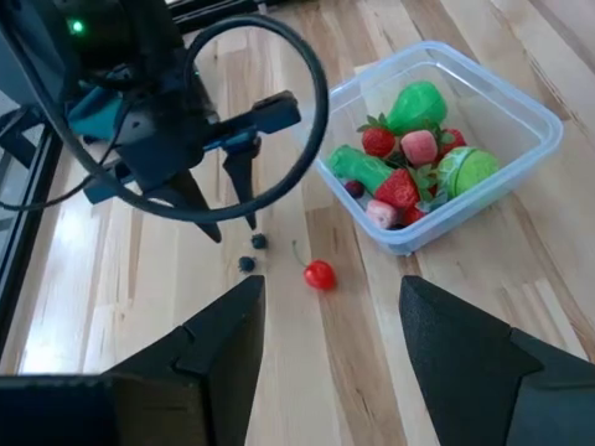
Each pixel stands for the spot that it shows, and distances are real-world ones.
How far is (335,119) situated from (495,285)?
234mm

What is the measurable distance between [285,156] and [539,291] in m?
0.267

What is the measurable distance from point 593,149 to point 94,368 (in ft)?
1.571

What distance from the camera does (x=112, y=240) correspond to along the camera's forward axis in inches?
17.06

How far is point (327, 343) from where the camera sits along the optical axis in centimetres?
31.5

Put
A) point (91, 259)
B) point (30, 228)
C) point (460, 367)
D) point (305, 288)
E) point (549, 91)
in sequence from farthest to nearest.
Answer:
point (30, 228), point (91, 259), point (549, 91), point (305, 288), point (460, 367)

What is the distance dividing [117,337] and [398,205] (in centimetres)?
27.8

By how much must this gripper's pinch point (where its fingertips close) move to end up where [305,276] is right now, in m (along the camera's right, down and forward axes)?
(-0.005, 0.025, 0.228)

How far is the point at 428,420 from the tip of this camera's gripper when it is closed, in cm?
21.2

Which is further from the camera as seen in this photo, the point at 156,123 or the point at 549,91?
the point at 549,91

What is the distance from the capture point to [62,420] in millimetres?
35

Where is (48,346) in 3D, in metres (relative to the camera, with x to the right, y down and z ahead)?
(-0.237, 0.118, 0.383)

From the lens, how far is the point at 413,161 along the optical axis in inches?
13.67

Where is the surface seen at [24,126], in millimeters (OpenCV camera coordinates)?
(-372, -131, 550)

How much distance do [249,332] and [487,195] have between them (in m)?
0.261

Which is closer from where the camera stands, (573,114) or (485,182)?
(485,182)

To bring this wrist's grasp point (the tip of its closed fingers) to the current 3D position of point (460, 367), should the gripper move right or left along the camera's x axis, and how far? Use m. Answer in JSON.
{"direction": "right", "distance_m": 0.019}

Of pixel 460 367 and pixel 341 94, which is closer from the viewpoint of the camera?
pixel 460 367

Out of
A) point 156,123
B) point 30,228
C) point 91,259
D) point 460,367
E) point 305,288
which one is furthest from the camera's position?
point 30,228

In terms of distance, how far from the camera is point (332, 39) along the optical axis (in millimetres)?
518

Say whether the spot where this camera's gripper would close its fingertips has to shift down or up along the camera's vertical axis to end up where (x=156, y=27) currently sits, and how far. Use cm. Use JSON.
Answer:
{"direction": "up", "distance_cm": 13.8}

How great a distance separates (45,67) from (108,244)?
0.788 feet

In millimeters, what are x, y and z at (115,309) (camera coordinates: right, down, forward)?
(-174, 83, 385)

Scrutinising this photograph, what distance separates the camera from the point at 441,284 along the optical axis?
1.036 ft

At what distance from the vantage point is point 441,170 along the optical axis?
0.327 meters

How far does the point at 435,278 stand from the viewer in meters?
0.319

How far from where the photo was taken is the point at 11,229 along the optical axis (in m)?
0.464
